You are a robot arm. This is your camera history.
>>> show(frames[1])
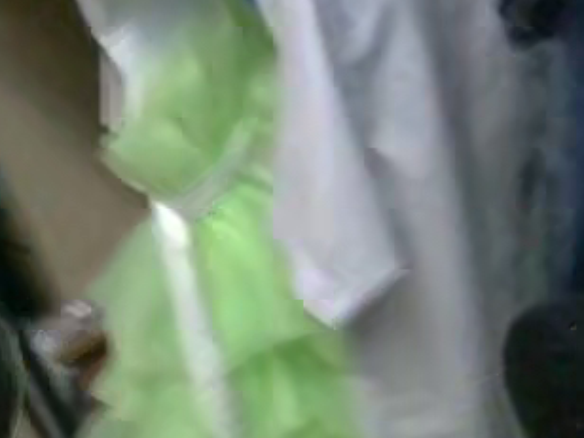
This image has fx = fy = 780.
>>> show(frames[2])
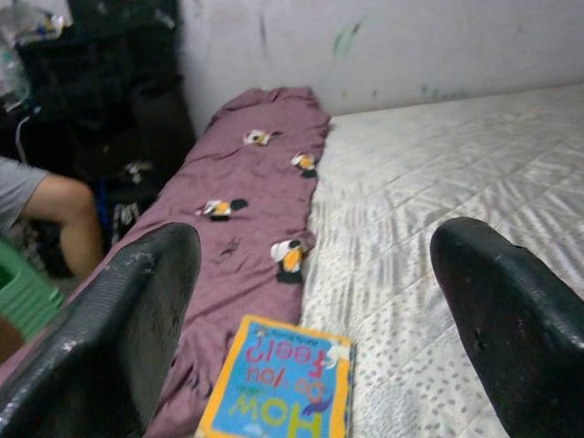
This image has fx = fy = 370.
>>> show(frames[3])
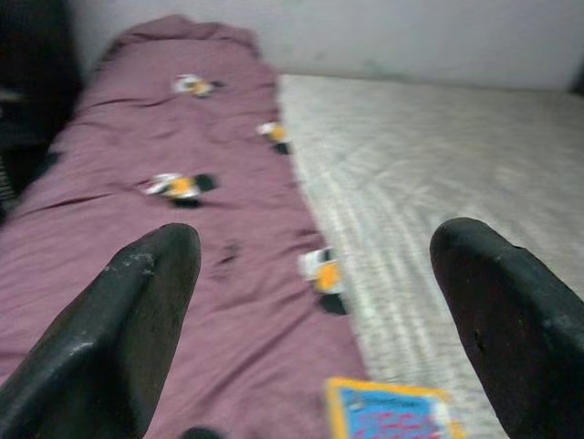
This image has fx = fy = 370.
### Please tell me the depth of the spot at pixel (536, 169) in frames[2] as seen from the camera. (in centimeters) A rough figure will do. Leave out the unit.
84

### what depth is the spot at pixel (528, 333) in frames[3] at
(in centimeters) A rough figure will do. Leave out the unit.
6

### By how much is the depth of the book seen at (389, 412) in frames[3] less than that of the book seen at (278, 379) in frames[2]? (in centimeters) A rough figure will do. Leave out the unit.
8

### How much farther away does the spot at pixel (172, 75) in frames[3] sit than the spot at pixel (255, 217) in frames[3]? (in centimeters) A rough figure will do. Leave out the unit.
35

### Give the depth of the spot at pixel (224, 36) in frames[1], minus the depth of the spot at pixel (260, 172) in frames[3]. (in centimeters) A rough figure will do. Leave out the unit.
-15

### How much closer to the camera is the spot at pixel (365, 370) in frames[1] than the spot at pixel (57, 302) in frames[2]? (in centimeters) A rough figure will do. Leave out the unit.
64

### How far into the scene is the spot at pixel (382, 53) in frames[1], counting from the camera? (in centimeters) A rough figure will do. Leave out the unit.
45

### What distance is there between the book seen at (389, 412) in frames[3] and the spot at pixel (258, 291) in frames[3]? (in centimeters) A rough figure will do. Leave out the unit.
21

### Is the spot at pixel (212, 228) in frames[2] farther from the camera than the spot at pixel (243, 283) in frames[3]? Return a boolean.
True

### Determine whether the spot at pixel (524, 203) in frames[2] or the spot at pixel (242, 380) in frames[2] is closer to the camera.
spot at pixel (242, 380) in frames[2]

